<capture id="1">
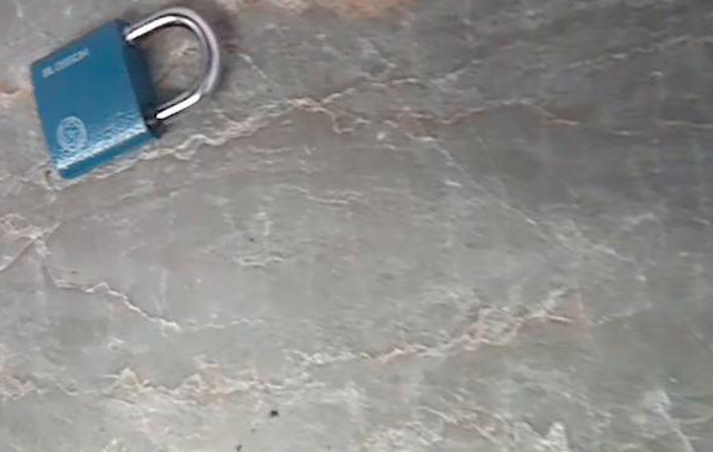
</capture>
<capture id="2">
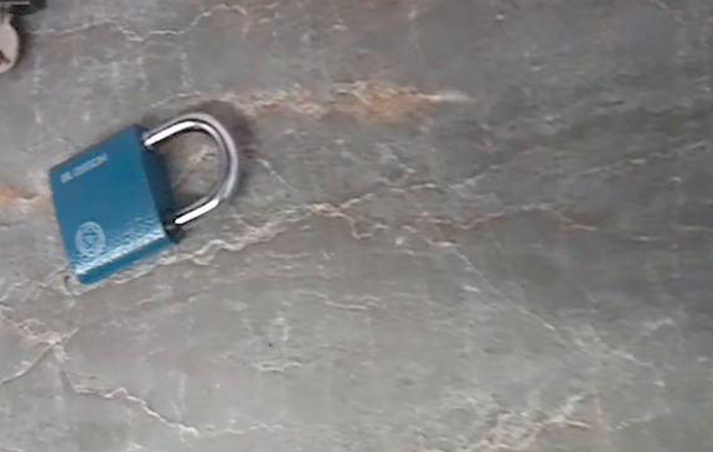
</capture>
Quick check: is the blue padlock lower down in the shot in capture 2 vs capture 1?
yes
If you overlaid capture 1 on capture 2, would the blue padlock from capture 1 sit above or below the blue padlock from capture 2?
above
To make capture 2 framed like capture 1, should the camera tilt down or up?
down
